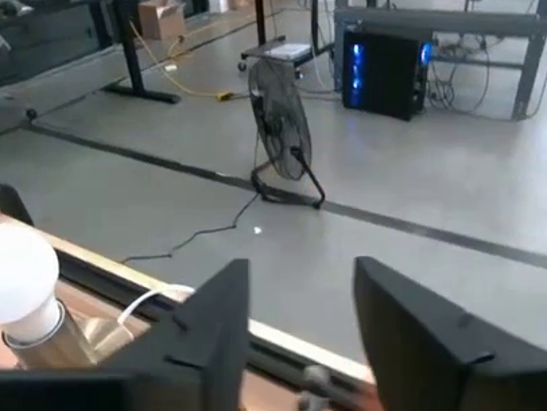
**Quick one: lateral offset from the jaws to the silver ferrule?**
Left: 14.5 centimeters.

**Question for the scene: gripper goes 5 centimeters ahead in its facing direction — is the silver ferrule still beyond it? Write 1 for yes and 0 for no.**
1

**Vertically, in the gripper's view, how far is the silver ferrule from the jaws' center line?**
Down: 13.8 centimeters.

